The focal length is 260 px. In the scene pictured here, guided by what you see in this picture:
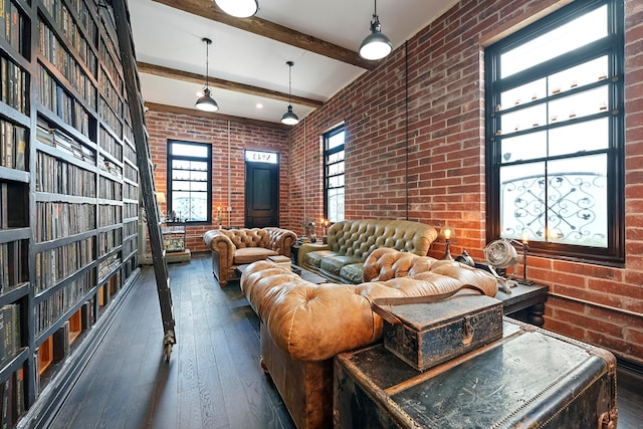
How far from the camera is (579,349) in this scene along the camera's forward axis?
94 centimetres

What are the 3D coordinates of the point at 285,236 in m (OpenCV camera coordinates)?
(-0.59, 0.37, 4.35)

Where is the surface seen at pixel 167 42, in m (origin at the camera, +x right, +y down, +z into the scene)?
(-2.01, -2.24, 3.39)

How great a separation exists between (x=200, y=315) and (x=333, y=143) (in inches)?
153

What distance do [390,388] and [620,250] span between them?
2161mm

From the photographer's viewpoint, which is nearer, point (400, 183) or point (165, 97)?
point (400, 183)

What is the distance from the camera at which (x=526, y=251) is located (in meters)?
2.27

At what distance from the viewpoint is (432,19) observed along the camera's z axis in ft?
9.66

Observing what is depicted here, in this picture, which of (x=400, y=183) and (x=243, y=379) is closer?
(x=243, y=379)

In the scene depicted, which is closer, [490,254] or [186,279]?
[490,254]

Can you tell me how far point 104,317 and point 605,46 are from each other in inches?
176

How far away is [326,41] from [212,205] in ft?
14.6

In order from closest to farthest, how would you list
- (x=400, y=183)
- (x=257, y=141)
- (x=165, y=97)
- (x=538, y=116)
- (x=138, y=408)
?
(x=138, y=408)
(x=538, y=116)
(x=400, y=183)
(x=165, y=97)
(x=257, y=141)

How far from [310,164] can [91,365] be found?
482cm

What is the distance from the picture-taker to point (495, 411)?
2.14 ft

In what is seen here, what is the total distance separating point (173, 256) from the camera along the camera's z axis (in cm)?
507

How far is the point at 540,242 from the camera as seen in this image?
223cm

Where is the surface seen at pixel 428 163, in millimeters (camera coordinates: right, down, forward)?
(1260, -603, 3072)

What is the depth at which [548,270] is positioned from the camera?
212 centimetres

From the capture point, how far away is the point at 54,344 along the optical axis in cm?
161

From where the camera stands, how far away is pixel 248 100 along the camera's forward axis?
5.30m

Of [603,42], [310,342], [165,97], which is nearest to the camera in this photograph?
[310,342]

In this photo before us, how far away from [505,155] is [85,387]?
3663 millimetres
